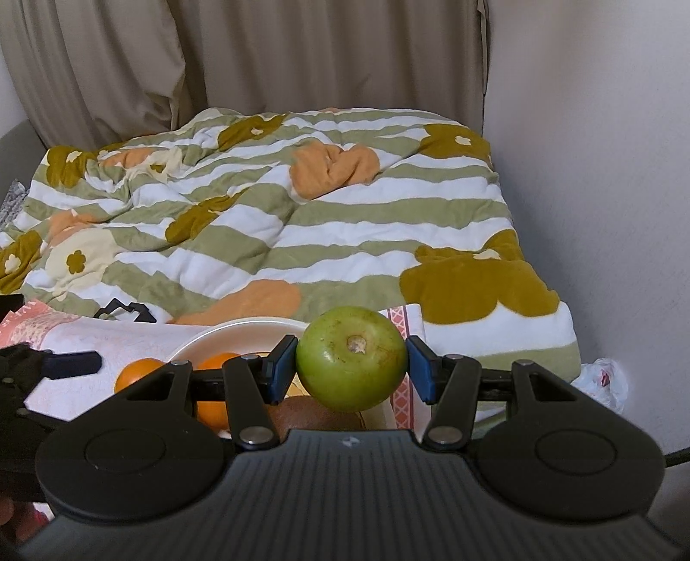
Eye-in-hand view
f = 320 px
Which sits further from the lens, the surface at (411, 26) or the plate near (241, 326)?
surface at (411, 26)
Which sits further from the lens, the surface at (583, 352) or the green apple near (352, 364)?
surface at (583, 352)
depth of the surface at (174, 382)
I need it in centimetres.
7.5
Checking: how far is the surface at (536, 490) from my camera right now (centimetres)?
3.7
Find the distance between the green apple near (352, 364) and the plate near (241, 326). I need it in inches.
6.4
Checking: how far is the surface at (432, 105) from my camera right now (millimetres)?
1167
